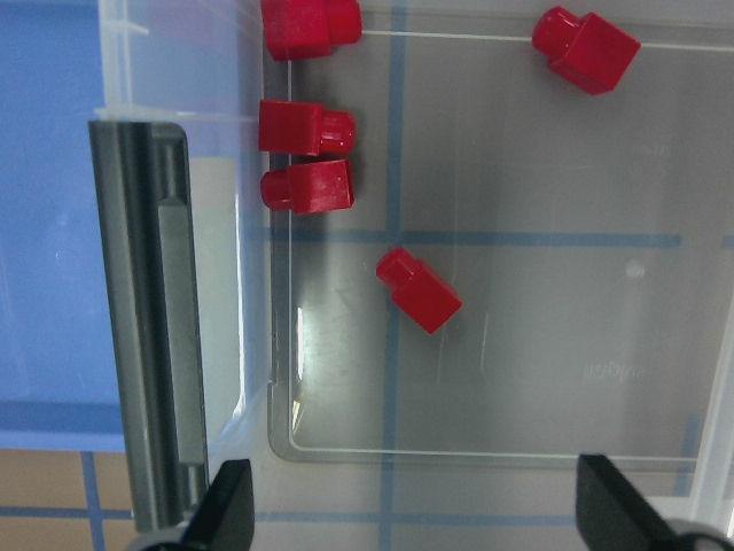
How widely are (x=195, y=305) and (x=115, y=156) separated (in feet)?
0.21

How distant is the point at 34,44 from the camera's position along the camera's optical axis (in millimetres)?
345

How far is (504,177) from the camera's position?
368 mm

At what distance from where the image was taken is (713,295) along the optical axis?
15.34 inches

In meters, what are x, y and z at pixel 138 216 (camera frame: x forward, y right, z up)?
(0.197, -0.086, 0.023)

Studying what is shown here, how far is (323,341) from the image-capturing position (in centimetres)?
39.7

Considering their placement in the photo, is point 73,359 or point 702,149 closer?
point 702,149

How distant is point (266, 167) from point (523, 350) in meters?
0.23

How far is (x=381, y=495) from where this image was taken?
430 millimetres

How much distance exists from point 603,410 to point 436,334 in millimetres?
146

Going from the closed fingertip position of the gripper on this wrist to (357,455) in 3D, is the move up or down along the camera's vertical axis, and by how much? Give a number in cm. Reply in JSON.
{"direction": "down", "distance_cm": 8.3}

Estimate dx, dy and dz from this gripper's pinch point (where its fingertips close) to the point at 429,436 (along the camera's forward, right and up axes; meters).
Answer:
(0.257, 0.034, -0.067)

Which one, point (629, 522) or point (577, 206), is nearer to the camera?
point (629, 522)

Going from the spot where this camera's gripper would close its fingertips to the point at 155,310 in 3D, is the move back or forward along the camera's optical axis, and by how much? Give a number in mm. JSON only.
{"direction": "forward", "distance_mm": 47}

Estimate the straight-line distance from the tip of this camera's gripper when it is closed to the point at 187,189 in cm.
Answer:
13.0

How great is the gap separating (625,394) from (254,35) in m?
0.37

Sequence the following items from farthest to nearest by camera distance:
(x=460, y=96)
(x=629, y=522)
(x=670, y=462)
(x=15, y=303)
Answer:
(x=670, y=462) > (x=15, y=303) > (x=460, y=96) > (x=629, y=522)

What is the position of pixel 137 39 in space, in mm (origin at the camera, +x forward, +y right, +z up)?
(191, -84, 86)

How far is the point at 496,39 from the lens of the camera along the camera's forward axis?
34.5 cm

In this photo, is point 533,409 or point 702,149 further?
point 533,409

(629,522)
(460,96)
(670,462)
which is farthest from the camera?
(670,462)

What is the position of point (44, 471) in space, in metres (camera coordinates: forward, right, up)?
(0.425, -0.261, -0.155)

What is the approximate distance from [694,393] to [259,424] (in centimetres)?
33.4

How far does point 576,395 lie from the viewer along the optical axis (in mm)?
409

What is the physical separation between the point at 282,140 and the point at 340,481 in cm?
26.9

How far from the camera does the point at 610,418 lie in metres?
0.41

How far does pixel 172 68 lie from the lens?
0.727 feet
